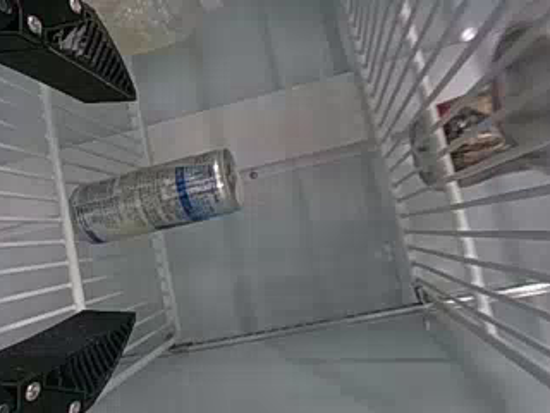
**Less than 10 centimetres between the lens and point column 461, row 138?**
nope

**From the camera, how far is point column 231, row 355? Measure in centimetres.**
around 37.0 centimetres

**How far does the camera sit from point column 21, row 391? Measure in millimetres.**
around 100 millimetres

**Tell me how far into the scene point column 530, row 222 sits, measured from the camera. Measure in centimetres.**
around 42.0 centimetres

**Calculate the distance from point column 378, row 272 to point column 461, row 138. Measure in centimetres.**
around 26.7 centimetres

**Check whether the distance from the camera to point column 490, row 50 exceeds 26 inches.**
nope

